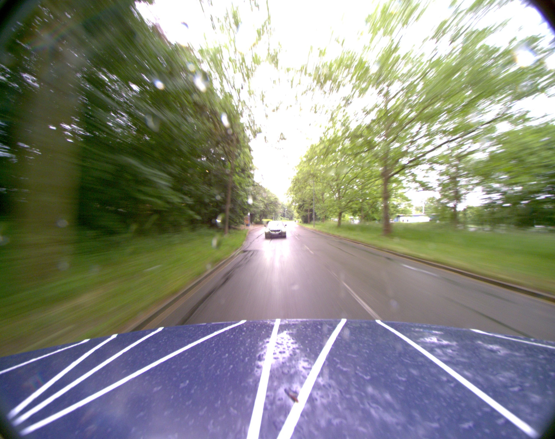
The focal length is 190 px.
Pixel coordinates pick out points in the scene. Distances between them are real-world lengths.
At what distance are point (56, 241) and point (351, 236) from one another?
15371 millimetres

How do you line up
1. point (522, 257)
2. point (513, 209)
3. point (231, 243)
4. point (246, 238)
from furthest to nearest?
point (513, 209)
point (246, 238)
point (231, 243)
point (522, 257)

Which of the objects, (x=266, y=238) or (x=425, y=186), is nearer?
(x=266, y=238)

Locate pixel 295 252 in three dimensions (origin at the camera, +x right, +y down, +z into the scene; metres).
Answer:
(0.84, 1.53, 9.76)

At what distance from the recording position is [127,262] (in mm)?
6019

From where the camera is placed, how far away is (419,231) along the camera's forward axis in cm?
1206

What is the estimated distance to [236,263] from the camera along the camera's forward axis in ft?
25.6

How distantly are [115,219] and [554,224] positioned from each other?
35558 millimetres

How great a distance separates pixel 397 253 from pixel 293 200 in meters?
37.2

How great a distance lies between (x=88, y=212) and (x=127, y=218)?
3017 mm

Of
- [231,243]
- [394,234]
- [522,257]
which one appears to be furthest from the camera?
[394,234]

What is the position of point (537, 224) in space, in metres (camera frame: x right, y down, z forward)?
(25.93, 0.29, 19.50)

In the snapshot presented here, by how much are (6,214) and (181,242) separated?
5.66m

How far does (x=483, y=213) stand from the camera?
27795 mm

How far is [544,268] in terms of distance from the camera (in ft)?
18.0

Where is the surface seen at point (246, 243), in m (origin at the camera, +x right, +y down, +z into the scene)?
(-2.37, 1.61, 14.61)

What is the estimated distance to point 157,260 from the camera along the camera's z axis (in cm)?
638

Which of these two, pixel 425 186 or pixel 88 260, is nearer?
pixel 88 260

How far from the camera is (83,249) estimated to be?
17.9ft

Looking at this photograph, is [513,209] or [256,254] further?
[513,209]

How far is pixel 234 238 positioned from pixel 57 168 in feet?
32.9

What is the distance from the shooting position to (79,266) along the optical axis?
4.77 m

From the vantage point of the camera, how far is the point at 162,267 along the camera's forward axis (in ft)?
18.7
